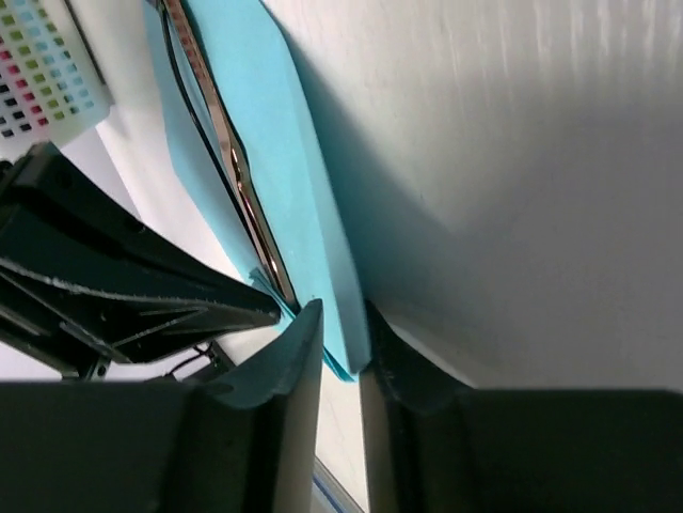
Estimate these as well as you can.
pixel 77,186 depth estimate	0.173m.
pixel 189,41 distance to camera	0.172m.
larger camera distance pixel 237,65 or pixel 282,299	Pixel 282,299.
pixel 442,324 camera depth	0.135m.
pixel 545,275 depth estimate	0.095m.
